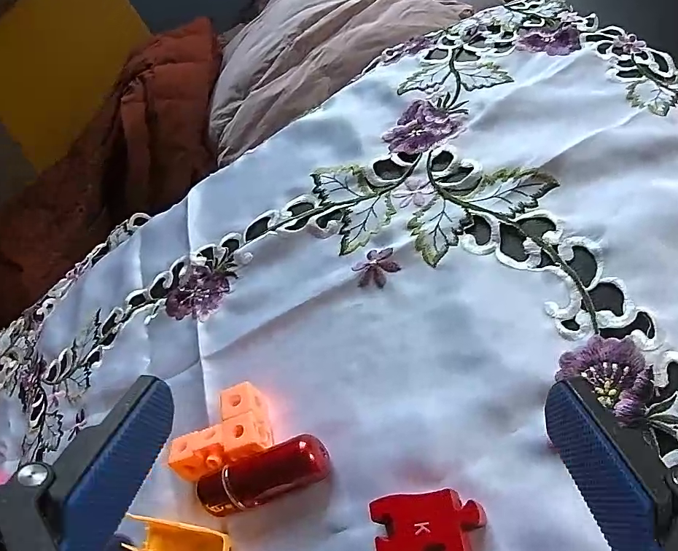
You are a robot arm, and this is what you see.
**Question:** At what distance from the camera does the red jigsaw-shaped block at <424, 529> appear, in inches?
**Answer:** 6.3 in.

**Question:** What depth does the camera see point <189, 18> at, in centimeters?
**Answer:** 73.4 cm.

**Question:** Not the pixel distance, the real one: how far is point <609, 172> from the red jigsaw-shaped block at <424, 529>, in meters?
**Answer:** 0.219 m.

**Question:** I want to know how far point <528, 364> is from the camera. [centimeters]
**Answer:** 19.4 cm.

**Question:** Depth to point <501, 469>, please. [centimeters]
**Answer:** 17.4 cm.

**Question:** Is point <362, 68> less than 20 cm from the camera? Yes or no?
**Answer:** No.

